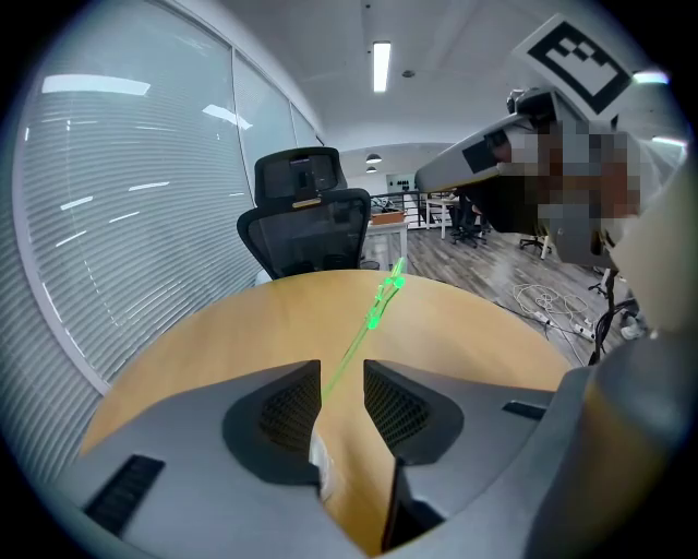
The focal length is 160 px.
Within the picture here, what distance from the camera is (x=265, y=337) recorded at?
0.32 m

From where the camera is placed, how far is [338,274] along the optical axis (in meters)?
0.56

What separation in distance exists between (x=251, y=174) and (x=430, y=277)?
6.821 ft

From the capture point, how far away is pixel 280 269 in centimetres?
68.6

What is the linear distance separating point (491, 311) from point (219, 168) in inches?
48.92

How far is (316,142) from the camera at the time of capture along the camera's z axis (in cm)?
268.9

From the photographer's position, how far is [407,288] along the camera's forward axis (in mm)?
417

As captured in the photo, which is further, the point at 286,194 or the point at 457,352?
the point at 286,194

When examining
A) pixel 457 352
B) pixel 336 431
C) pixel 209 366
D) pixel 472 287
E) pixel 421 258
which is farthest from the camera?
pixel 421 258

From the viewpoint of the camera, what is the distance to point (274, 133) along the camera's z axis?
45.53 inches

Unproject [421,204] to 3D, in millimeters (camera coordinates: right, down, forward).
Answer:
(2151, -2198, 4348)

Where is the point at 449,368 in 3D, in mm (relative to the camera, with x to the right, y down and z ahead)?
(151, 132, 204)

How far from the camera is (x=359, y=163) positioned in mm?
4625

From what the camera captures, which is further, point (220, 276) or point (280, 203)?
point (220, 276)

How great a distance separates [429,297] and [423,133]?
4.91m

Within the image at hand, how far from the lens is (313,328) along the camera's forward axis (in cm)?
33.5

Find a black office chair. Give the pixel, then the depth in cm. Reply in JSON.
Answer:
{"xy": [308, 218], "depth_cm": 57.9}

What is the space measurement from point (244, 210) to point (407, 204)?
4.94 meters

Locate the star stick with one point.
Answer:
(369, 322)
